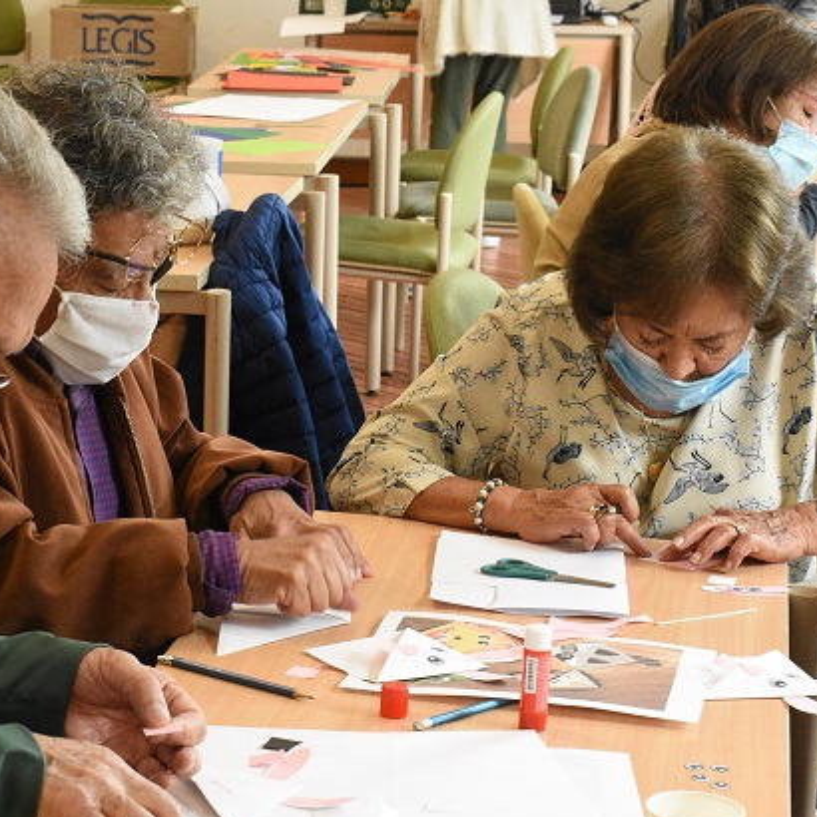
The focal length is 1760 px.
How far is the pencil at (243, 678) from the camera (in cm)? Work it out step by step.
Opposite edges: (158, 657), (309, 698)
Physical span across the line of sight ≈ 17.0 cm
Span in pixels = √((309 − 158)² + (698 − 657)²) = 156 px
Distance from the camera = focal length × physical span / span in pixels = 1760 × 17.0 / 156 = 191.8 cm
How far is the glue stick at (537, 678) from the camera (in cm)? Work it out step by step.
Opposite edges: (539, 623), (532, 731)
Physical span across the line of sight ≈ 10.9 cm
Span in pixels = √((539 − 532)² + (731 − 623)²) = 108 px
Distance from the camera = focal length × physical span / span in pixels = 1760 × 10.9 / 108 = 177.6 cm
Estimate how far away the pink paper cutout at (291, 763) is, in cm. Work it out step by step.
Opposite edges: (272, 779), (308, 748)
Physical span across the line of sight ≈ 4.6 cm
Span in pixels = √((308 − 272)² + (779 − 748)²) = 48 px
Distance from the camera = focal length × physical span / span in pixels = 1760 × 4.6 / 48 = 168.7 cm
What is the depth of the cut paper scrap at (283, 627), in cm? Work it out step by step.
Opposite edges: (216, 647), (349, 613)
Physical span across the line of sight ≈ 16.3 cm
Span in pixels = √((349 − 216)² + (647 − 613)²) = 137 px
Distance from the camera = focal length × physical span / span in pixels = 1760 × 16.3 / 137 = 209.4 cm
